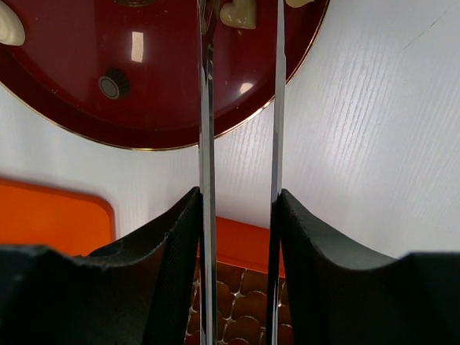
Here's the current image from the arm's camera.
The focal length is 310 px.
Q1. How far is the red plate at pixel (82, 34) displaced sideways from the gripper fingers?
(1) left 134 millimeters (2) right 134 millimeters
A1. (1) left 134 millimeters

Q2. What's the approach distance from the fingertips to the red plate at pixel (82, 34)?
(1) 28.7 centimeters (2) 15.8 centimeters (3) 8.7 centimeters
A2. (2) 15.8 centimeters

